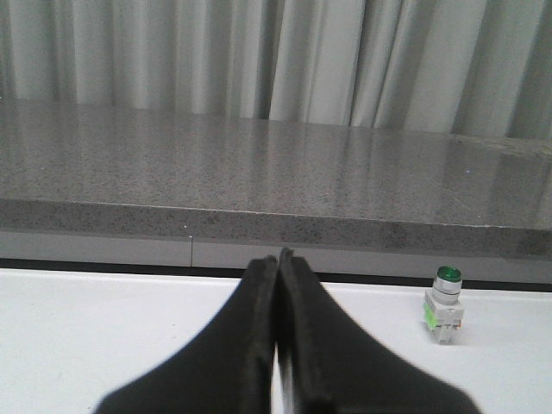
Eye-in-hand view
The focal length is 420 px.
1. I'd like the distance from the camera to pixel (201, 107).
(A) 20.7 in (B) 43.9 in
B
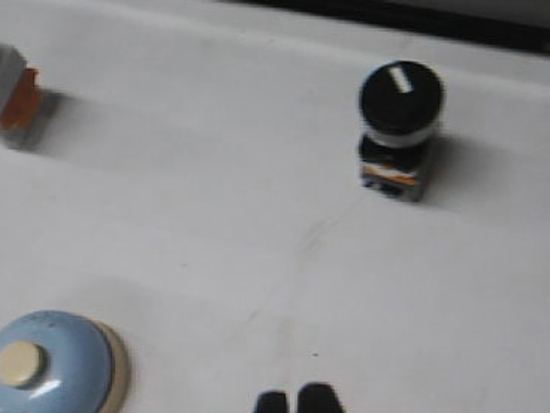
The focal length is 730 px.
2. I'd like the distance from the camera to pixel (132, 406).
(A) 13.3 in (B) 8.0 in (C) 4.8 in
A
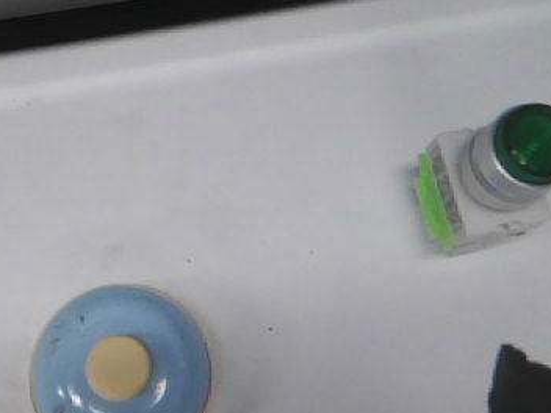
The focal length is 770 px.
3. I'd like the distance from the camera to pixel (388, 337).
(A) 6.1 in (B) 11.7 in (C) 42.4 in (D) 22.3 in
B
